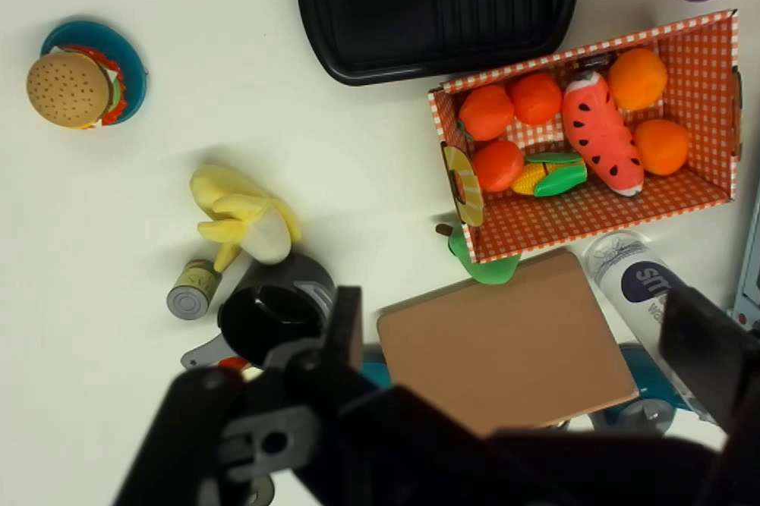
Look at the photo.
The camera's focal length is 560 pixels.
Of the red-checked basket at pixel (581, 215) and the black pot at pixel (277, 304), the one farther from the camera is the black pot.
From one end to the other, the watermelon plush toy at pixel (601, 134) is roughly 13.5 cm.
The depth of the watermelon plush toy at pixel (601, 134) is 54.9 cm.
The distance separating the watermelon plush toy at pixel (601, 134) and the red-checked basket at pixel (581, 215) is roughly 8.2 cm.
